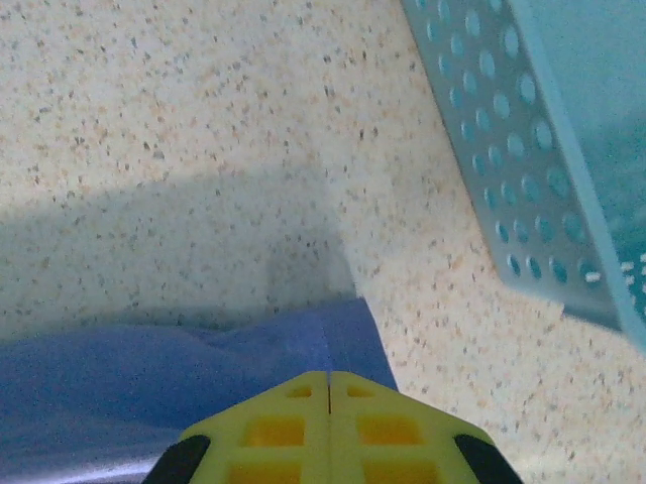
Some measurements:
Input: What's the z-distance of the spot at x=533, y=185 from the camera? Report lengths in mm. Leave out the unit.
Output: 132
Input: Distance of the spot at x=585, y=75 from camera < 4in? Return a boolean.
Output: False
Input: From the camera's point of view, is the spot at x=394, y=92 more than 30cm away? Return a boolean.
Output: False
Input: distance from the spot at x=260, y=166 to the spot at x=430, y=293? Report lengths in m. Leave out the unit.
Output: 0.099
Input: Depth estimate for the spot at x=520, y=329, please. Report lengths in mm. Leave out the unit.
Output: 188
